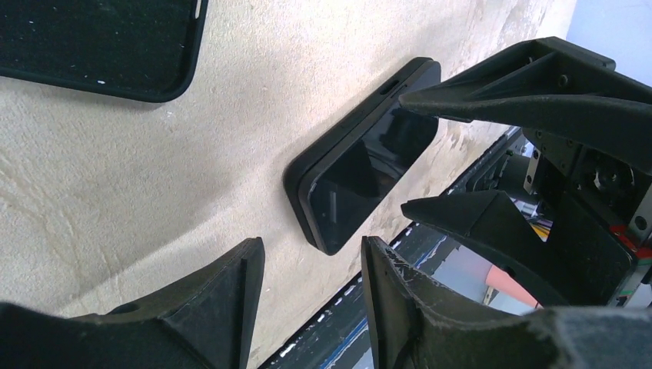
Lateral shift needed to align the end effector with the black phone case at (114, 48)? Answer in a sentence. My estimate is 62 mm to the left.
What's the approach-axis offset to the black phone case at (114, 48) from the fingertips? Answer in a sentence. I'd say 22 mm.
